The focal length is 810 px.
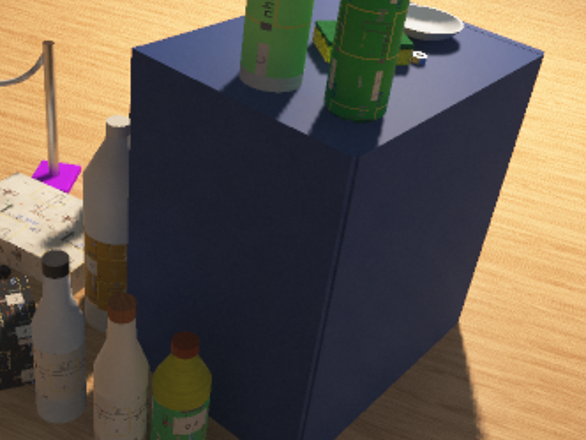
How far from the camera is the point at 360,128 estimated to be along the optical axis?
773mm

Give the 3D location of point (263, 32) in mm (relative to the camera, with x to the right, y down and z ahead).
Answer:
(-28, -180, 781)

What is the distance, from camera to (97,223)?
1.030 m

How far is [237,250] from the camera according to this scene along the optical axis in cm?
87.1

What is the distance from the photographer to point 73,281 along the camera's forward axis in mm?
1170

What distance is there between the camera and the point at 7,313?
1022 millimetres

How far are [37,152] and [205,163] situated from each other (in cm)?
75.3

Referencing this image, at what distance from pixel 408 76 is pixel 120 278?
1.528 feet

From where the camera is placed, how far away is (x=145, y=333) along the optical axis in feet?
3.450

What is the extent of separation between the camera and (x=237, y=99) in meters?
0.787

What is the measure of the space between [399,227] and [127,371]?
0.331 meters

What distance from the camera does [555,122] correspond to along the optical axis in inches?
74.87

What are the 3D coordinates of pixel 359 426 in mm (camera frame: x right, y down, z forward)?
(85, 267, 1048)

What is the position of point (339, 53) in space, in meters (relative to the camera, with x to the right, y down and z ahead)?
(0.043, -0.153, 0.749)

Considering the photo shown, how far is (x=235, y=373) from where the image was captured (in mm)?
958
